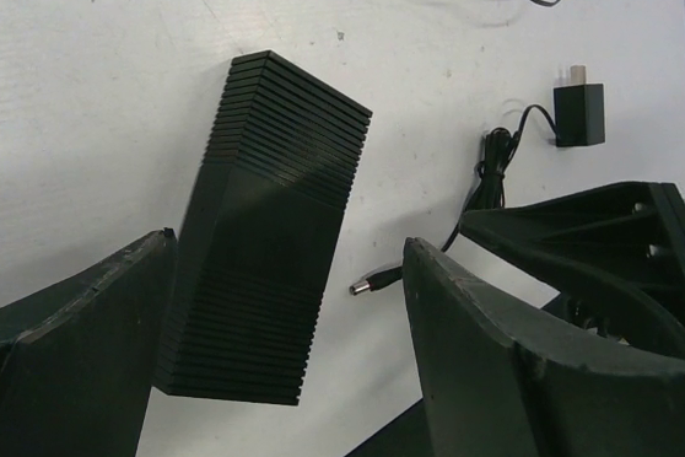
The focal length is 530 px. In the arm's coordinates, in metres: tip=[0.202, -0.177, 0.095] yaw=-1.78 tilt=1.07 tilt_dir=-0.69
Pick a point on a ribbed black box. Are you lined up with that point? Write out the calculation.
Ribbed black box: at (287, 134)
Where the gripper would land if lowered vertically: (155, 226)
Offset right in the image ≈ 0.045 m
Offset up in the image ≈ 0.038 m
Image right, in the arm's axes = (cos(yaw), sin(yaw)) = (cos(-1.78), sin(-1.78)) = (-0.208, -0.978)
Image up, in the arm's axes = (-sin(yaw), cos(yaw)) = (0.978, -0.208)
Move = offset right × image right + offset up × image up = 0.045 × (-0.208, -0.978) + 0.038 × (0.978, -0.208) = (0.028, -0.052) m
Goal = tip + move = (0.202, -0.177) + (0.028, -0.052) = (0.230, -0.229) m
Length of the move = √(0.028² + (-0.052)²) = 0.059 m
Lined up (within 0.02 m)? 0.059 ≥ 0.02, so no
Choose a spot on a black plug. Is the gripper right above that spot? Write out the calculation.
Black plug: at (577, 97)
Where the gripper would land if lowered vertically: (155, 226)
Offset right in the image ≈ 0.334 m
Offset up in the image ≈ 0.089 m
Image right, in the arm's axes = (cos(yaw), sin(yaw)) = (cos(-1.78), sin(-1.78)) = (-0.208, -0.978)
Image up, in the arm's axes = (-sin(yaw), cos(yaw)) = (0.978, -0.208)
Move = offset right × image right + offset up × image up = 0.334 × (-0.208, -0.978) + 0.089 × (0.978, -0.208) = (0.018, -0.345) m
Goal = tip + move = (0.202, -0.177) + (0.018, -0.345) = (0.220, -0.522) m
Length of the move = √(0.018² + (-0.345)²) = 0.345 m
Lined up (within 0.02 m)? 0.345 ≥ 0.02, so no
